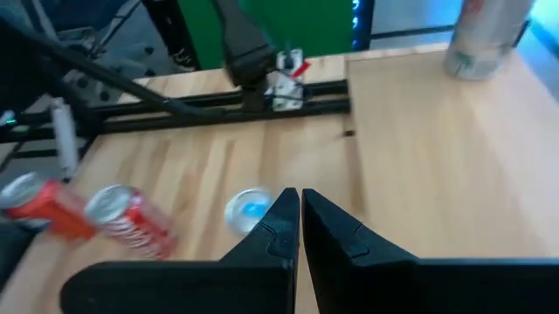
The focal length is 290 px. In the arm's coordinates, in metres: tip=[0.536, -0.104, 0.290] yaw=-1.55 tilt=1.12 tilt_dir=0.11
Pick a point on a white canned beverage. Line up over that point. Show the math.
White canned beverage: at (492, 20)
Where the gripper would land: (325, 306)
Offset right in the picture ≈ 0.183 m
Offset up in the picture ≈ 0.212 m
Picture right, in the arm's axes = (cos(yaw), sin(yaw)) = (cos(-1.55), sin(-1.55)) = (0.021, -1.000)
Picture up, in the arm's axes = (-sin(yaw), cos(yaw)) = (1.000, 0.021)
Move = offset right × picture right + offset up × picture up = 0.183 × (0.021, -1.000) + 0.212 × (1.000, 0.021) = (0.216, -0.179) m
Goal = tip + move = (0.536, -0.104) + (0.216, -0.179) = (0.752, -0.283) m
Distance to move = √(0.216² + (-0.179)²) = 0.281 m
Lined up before the move (within 0.02 m)? 0.281 ≥ 0.02, so no
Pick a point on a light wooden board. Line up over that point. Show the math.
Light wooden board: at (458, 136)
Where the gripper would land: (325, 306)
Offset right in the picture ≈ 0.145 m
Offset up in the picture ≈ 0.141 m
Picture right, in the arm's axes = (cos(yaw), sin(yaw)) = (cos(-1.55), sin(-1.55)) = (0.021, -1.000)
Picture up, in the arm's axes = (-sin(yaw), cos(yaw)) = (1.000, 0.021)
Move = offset right × picture right + offset up × picture up = 0.145 × (0.021, -1.000) + 0.141 × (1.000, 0.021) = (0.144, -0.142) m
Goal = tip + move = (0.536, -0.104) + (0.144, -0.142) = (0.680, -0.246) m
Distance to move = √(0.144² + (-0.142)²) = 0.202 m
Lined up before the move (within 0.02 m)? 0.202 ≥ 0.02, so no
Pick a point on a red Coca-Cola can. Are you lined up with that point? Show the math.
Red Coca-Cola can: at (120, 210)
Where the gripper would land: (325, 306)
Offset right in the picture ≈ -0.220 m
Offset up in the picture ≈ 0.113 m
Picture right, in the arm's axes = (cos(yaw), sin(yaw)) = (cos(-1.55), sin(-1.55)) = (0.021, -1.000)
Picture up, in the arm's axes = (-sin(yaw), cos(yaw)) = (1.000, 0.021)
Move = offset right × picture right + offset up × picture up = -0.220 × (0.021, -1.000) + 0.113 × (1.000, 0.021) = (0.108, 0.222) m
Goal = tip + move = (0.536, -0.104) + (0.108, 0.222) = (0.644, 0.118) m
Distance to move = √(0.108² + 0.222²) = 0.247 m
Lined up (within 0.02 m)? 0.247 ≥ 0.02, so no
